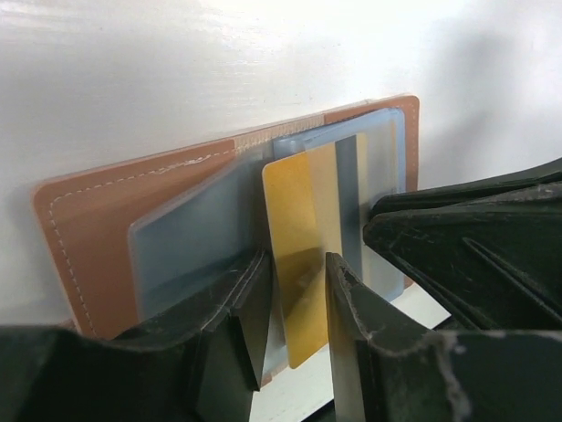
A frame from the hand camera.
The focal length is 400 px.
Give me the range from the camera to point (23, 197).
10.4 centimeters
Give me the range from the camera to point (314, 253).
15.8 centimeters
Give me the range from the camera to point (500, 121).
24.6 centimeters
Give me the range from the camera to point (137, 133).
11.6 centimeters
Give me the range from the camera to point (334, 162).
15.5 centimeters
